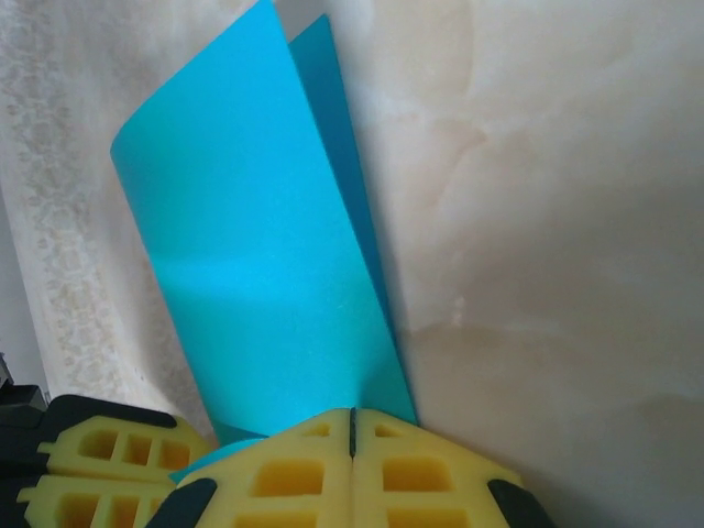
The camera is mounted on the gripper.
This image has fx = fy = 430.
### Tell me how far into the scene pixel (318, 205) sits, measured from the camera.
The depth is 0.088 metres.

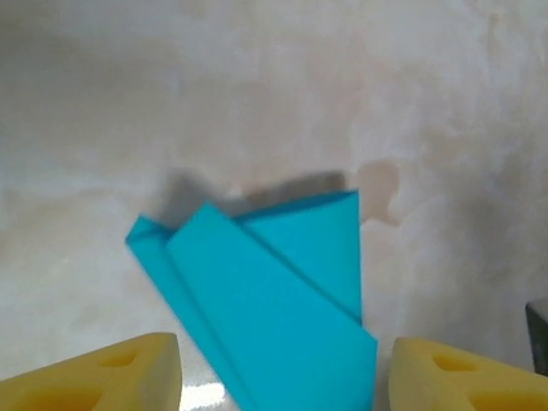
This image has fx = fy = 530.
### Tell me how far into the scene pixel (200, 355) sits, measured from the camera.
The depth is 0.172 metres.

